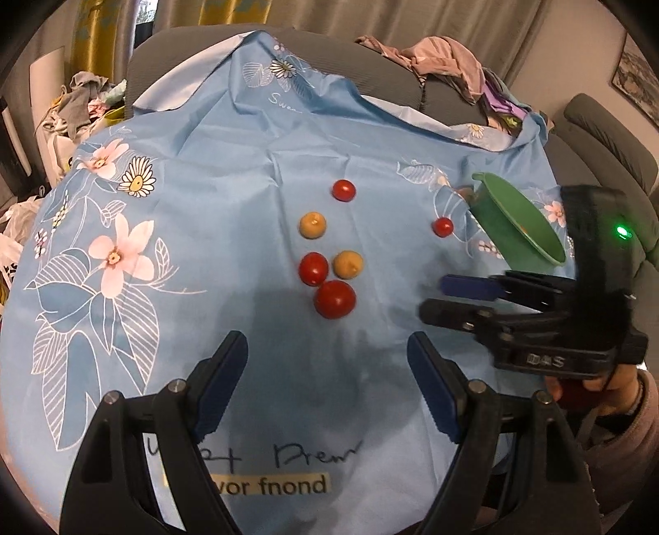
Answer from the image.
Q1. How far back from the lens is the green bowl? In mm, please.
A1. 254 millimeters

Q2. Test: the fruit @ (335, 299) width greater than 18 millimeters?
A2. yes

Q3. Not the pixel distance, the real one: how far is the fruit @ (335, 299) from the blue flowered cloth @ (168, 242)? In mm, please.
A3. 158 millimeters

